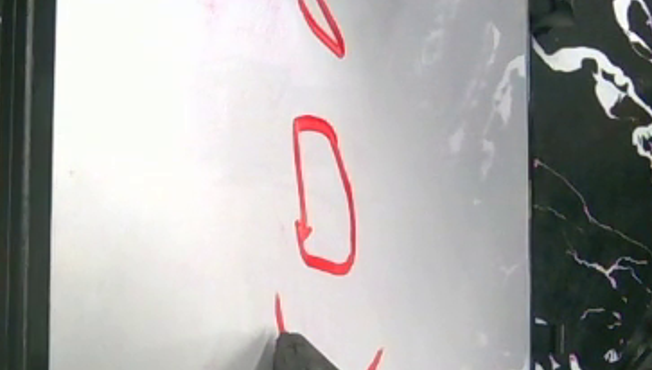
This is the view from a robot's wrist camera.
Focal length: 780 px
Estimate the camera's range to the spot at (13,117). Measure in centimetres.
approx. 9.4cm
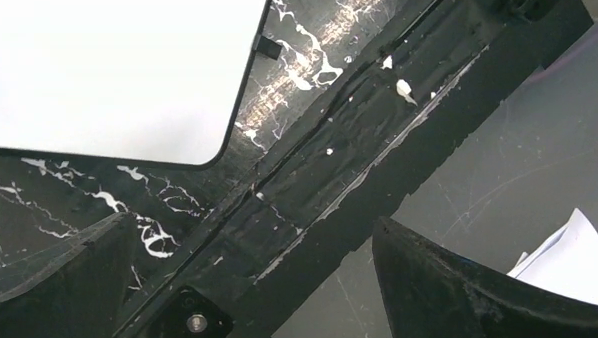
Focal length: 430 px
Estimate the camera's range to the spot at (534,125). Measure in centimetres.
approx. 46.0cm
